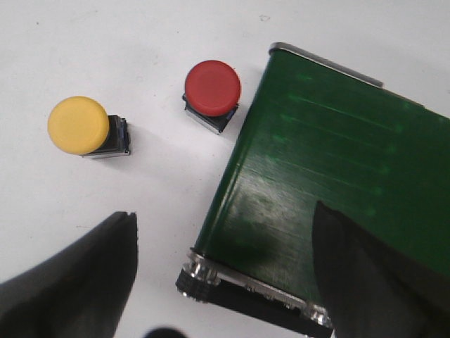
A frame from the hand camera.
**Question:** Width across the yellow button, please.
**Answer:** 38 millimeters

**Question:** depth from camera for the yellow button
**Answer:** 227 millimeters

